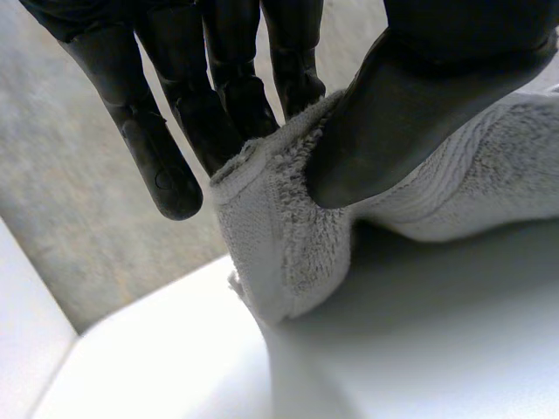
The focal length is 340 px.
The z-distance from the camera to the point at (89, 279) is 21.0 inches.
Between the point at (113, 338) and the point at (90, 289), the one lying at greater depth is the point at (90, 289).
The distance from the camera to the point at (1, 182) is 19.1 inches.
From the lens, the point at (22, 140) is about 19.2 inches away.
The picture puts the point at (93, 386) at a depth of 13.6 inches.
The z-distance from the camera to the point at (165, 285) is 22.2 inches.
